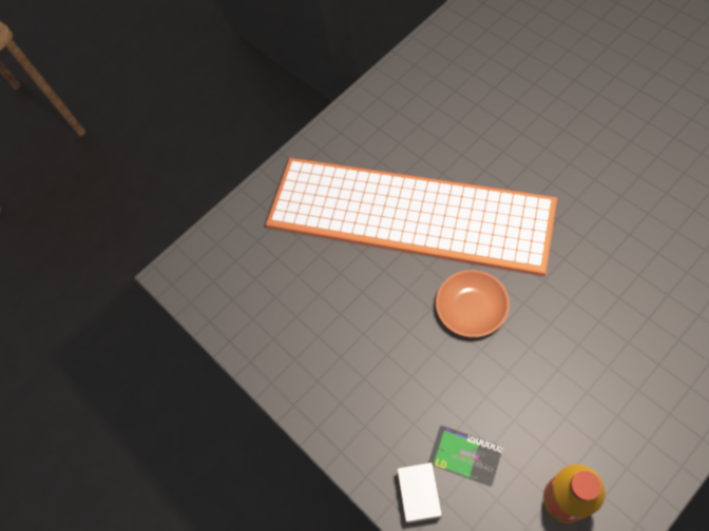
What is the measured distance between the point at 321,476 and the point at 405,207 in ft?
3.033

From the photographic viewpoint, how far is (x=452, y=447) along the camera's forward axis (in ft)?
2.819

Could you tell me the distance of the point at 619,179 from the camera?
3.287 ft

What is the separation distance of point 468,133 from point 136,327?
4.091 feet

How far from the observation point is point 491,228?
38.36 inches

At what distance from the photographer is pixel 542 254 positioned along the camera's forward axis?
37.34 inches

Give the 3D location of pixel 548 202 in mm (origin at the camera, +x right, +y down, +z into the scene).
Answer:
(293, -95, 981)

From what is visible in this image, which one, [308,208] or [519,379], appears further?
[308,208]

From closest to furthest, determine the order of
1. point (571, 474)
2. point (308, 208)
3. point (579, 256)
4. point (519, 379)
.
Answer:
point (571, 474) → point (519, 379) → point (579, 256) → point (308, 208)

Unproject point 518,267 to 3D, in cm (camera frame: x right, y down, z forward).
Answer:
(23.9, 0.2, 94.5)

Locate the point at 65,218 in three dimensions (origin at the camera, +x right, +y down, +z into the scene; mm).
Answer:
(-935, -152, 2121)

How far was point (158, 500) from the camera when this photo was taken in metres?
1.690

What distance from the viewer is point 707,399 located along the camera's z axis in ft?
2.772

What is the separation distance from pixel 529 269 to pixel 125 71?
1.936m

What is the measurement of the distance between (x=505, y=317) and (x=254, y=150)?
142.7 cm

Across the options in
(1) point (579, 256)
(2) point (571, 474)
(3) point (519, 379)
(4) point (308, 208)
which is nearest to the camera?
(2) point (571, 474)

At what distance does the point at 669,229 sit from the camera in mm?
956

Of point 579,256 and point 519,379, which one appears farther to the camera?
point 579,256

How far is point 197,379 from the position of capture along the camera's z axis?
1.821 meters

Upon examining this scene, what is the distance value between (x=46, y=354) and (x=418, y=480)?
1.470 m

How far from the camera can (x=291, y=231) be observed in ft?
3.377

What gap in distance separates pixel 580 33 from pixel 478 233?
44.8 cm

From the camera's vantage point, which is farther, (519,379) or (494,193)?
(494,193)
